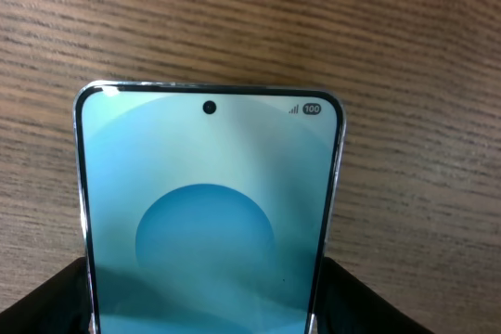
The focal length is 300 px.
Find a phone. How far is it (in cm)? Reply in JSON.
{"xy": [208, 159], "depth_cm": 7.8}
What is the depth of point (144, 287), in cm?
8.6
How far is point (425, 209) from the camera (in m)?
0.10
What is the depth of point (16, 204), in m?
0.09
